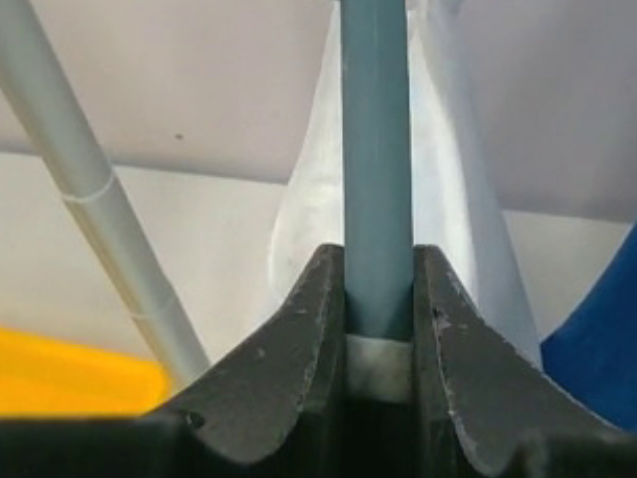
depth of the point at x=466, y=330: 10 centimetres.
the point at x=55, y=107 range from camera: 27 centimetres.
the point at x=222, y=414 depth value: 8 centimetres.
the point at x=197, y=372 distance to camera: 46 centimetres.
